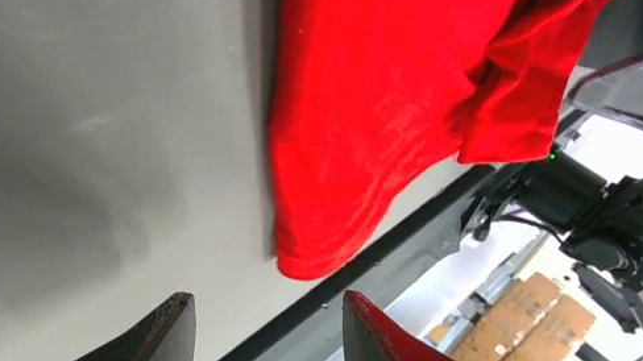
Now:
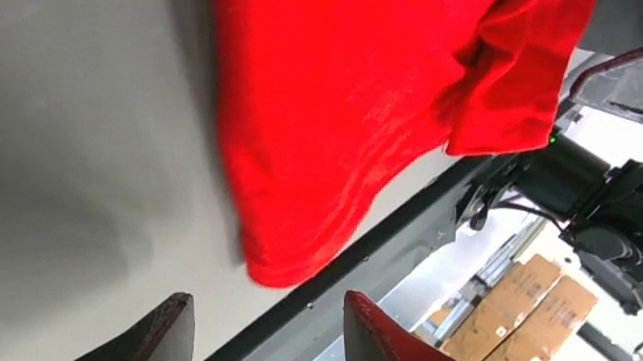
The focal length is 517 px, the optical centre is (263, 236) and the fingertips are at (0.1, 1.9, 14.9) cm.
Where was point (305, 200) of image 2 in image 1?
[333, 197]
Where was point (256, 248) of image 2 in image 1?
[289, 240]
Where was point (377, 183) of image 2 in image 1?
[394, 188]
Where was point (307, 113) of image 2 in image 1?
[341, 120]
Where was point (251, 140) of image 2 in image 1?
[295, 140]
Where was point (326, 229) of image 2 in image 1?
[350, 227]
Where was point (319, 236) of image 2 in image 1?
[344, 232]
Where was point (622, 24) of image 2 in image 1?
[617, 44]
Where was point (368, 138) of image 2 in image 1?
[389, 146]
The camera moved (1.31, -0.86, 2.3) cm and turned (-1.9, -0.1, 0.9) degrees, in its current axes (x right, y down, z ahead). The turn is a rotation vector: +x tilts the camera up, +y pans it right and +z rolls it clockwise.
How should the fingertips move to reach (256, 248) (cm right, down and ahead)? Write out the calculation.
In image 1: (289, 240)
Lens distortion: small
Without the rotation = (289, 240) rotated by (1.9, 0.1, -0.9) degrees = (290, 222)
Shift in x = 290 - 256 = 34 px
Pixels from centre = 290 - 263 = 27 px
Depth = (focal length * move right - pixels from centre * move ahead) / shift = (517 * 1.31 - 27 * 2.3) / 34 = (677.27 - 62.1) / 34 = 615.17 / 34 = 18.1 cm
Right of the camera = (x - centre x) * depth / focal length = (256 - 263) * 18.1 / 517 = -0.2 cm
Down from the camera = (y - centre y) * depth / focal length = (248 - 236) * 18.1 / 517 = 0.4 cm
From the fingertips = (right, down, depth) - fingertips = (-0.2, 0.4, 18.1) - (0.1, 1.9, 14.9) = (-0.3, -1.5, 3.2) cm
Between the fingers? no
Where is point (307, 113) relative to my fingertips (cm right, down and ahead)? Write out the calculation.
In image 1: (341, 120)
Lens distortion: small
Without the rotation = (341, 120) rotated by (1.9, 0.1, -0.9) degrees = (341, 101)
Shift in x = 341 - 307 = 34 px
Pixels from centre = 341 - 263 = 78 px
Depth = (focal length * move right - pixels from centre * move ahead) / shift = (517 * 1.31 - 78 * 2.3) / 34 = (677.27 - 179.4) / 34 = 497.87 / 34 = 14.6 cm
Right of the camera = (x - centre x) * depth / focal length = (307 - 263) * 14.6 / 517 = 1.2 cm
Down from the camera = (y - centre y) * depth / focal length = (113 - 236) * 14.6 / 517 = -3.5 cm
From the fingertips = (right, down, depth) - fingertips = (1.2, -3.5, 14.6) - (0.1, 1.9, 14.9) = (1.1, -5.4, -0.3) cm
Between the fingers? no
